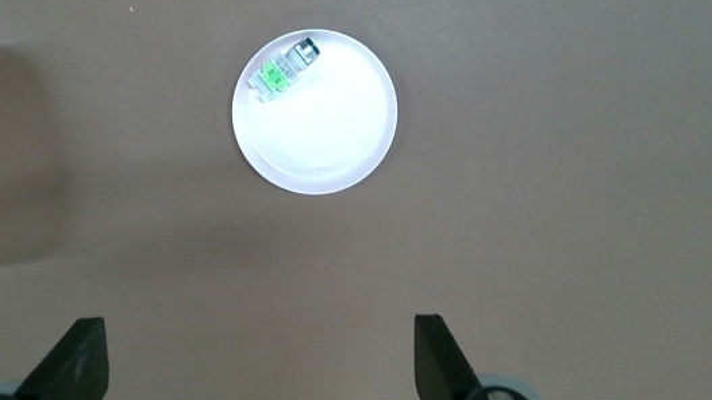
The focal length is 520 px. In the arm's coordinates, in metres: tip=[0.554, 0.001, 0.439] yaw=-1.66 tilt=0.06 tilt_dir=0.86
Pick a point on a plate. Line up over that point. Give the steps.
Plate: at (316, 139)
Where the gripper would land: (299, 155)
Offset right in the image ≈ 0.020 m
Offset up in the image ≈ 0.019 m
Image right, in the arm's axes = (cos(yaw), sin(yaw)) = (cos(-1.66), sin(-1.66)) = (-0.089, -0.996)
Image up, in the arm's axes = (-sin(yaw), cos(yaw)) = (0.996, -0.089)
Move = offset right × image right + offset up × image up = 0.020 × (-0.089, -0.996) + 0.019 × (0.996, -0.089) = (0.017, -0.022) m
Target = tip + move = (0.554, 0.001) + (0.017, -0.022) = (0.571, -0.021) m
Distance to move = √(0.017² + (-0.022)²) = 0.028 m
Lined up to begin with (within 0.02 m)? 0.028 ≥ 0.02, so no
